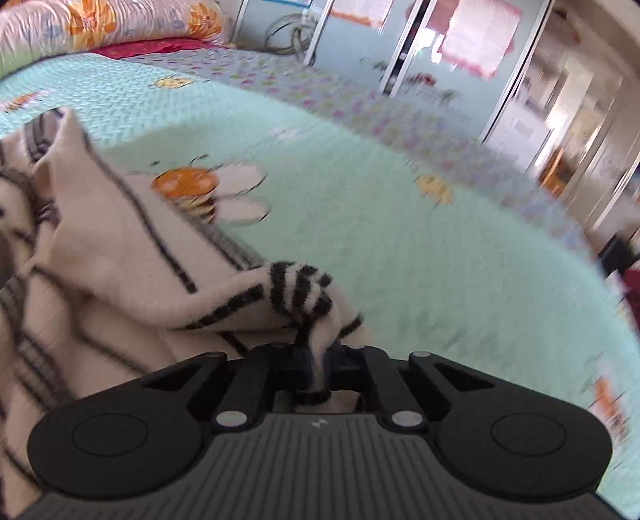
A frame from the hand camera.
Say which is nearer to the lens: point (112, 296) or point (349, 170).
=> point (112, 296)
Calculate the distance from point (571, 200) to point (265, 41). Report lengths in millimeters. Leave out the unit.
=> 2976
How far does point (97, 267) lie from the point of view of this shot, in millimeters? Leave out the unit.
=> 122
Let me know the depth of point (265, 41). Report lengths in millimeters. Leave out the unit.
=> 1794
